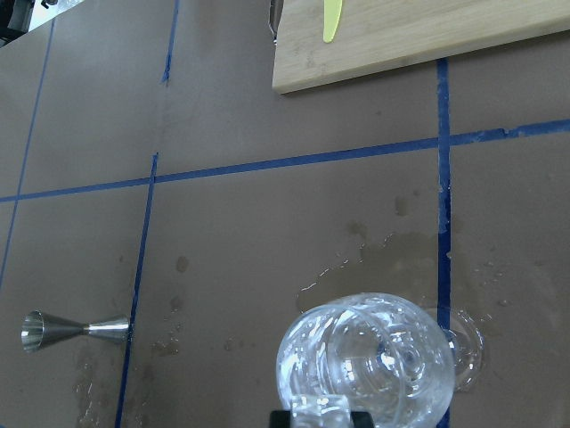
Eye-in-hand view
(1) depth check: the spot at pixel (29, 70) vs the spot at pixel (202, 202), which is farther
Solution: The spot at pixel (29, 70) is the farther one.
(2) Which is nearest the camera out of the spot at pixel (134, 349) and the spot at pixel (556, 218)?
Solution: The spot at pixel (556, 218) is closer to the camera.
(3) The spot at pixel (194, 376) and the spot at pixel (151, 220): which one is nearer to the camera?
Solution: the spot at pixel (194, 376)
